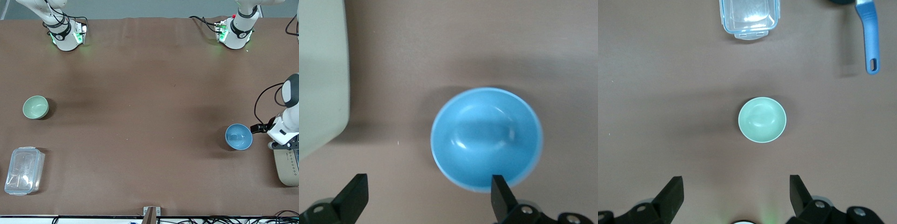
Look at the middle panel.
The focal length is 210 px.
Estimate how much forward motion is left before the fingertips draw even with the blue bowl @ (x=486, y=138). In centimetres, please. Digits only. 13.4
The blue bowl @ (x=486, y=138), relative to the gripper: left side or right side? right
